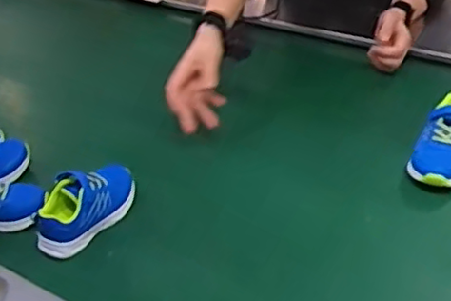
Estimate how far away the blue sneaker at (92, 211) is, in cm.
84.5
